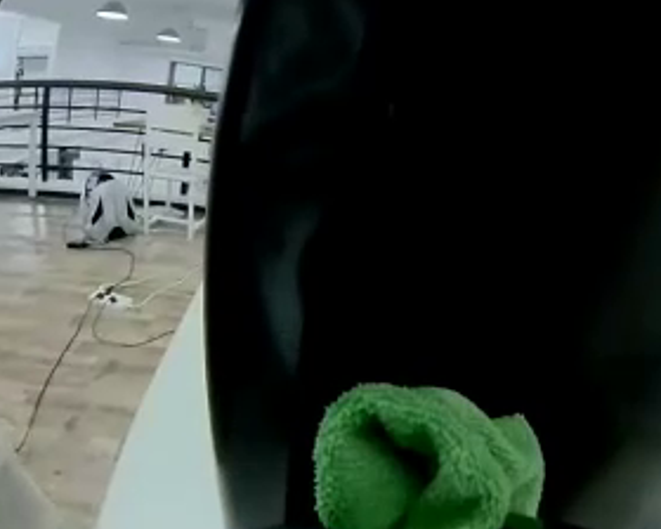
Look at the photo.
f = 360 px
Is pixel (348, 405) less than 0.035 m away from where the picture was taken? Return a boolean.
false
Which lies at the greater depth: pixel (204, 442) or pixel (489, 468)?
pixel (204, 442)
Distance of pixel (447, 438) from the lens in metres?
about 0.067 m
